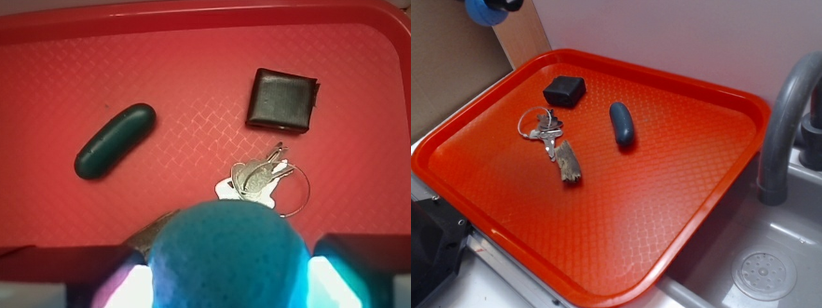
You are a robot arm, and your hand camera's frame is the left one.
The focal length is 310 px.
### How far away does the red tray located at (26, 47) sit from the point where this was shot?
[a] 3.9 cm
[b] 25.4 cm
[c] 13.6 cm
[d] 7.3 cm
b

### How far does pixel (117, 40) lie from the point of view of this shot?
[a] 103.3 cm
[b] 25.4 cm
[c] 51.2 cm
b

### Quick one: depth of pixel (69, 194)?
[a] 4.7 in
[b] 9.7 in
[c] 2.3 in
b

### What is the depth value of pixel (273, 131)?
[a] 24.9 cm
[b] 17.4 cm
a

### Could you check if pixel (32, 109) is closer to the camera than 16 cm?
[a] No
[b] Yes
a

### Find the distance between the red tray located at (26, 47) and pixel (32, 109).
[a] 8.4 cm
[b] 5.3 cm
b

